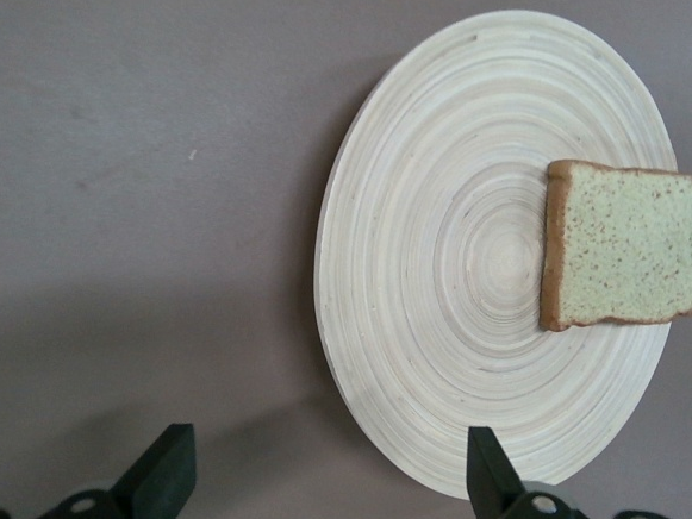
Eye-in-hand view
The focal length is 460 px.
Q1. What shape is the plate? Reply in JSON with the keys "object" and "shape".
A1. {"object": "plate", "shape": "round"}

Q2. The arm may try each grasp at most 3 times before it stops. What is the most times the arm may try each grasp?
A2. 3 times

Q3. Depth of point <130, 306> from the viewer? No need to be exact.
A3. 221 millimetres

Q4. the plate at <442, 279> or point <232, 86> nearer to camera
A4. Point <232, 86>

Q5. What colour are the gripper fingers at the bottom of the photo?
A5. The gripper fingers are black.

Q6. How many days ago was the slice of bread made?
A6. I can't tell from the photo when the bread was made.

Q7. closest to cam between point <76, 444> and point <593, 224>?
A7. Point <76, 444>

